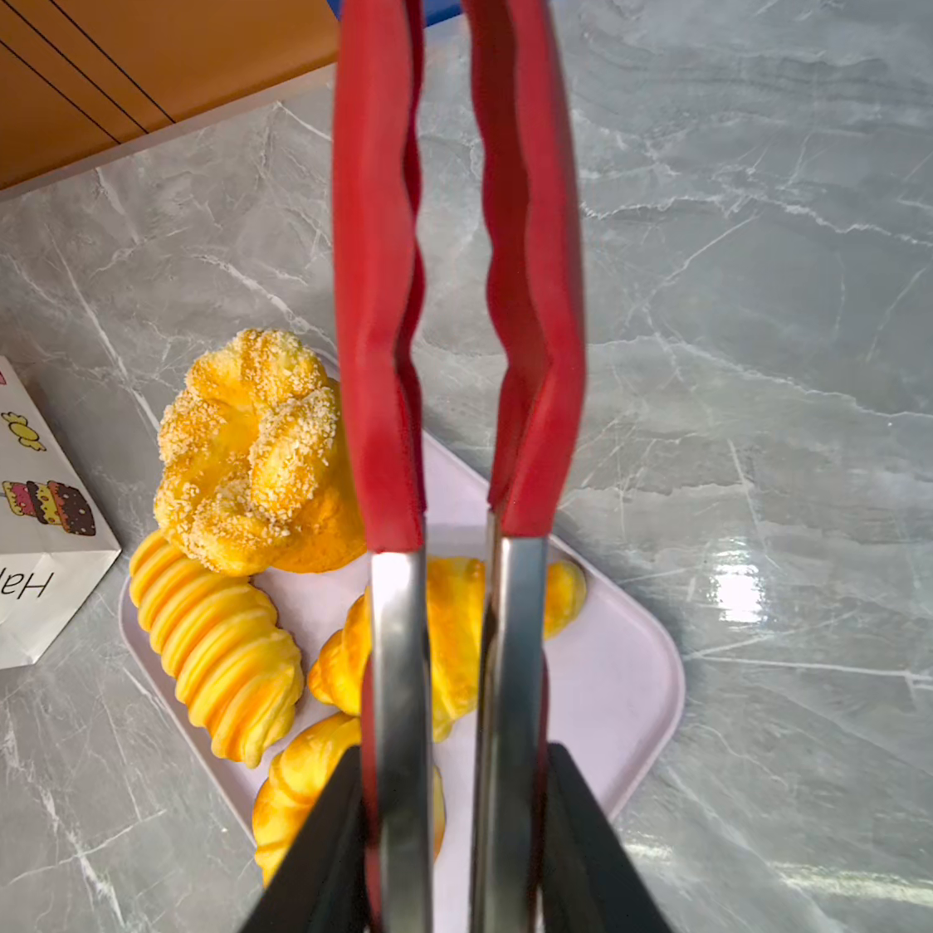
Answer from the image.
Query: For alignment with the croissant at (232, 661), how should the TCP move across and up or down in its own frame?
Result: 4.8 inches to the left, 5.4 inches down
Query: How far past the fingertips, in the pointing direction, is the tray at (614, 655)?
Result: 5.5 inches
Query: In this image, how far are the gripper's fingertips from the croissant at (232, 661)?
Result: 9.5 inches
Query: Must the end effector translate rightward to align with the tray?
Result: Yes
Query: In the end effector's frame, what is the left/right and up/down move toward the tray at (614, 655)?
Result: 2.9 inches to the right, 4.5 inches down
